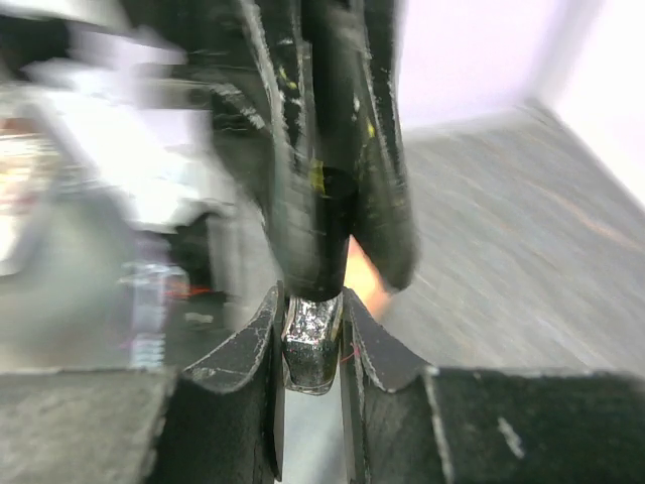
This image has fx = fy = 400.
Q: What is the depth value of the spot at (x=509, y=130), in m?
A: approx. 0.825 meters
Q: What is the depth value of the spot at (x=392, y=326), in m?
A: approx. 0.566 meters
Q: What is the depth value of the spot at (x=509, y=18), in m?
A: approx. 0.706 meters
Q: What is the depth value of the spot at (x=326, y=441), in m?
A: approx. 0.436 meters
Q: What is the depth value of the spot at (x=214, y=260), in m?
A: approx. 0.576 meters
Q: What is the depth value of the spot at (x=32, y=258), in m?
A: approx. 0.663 meters
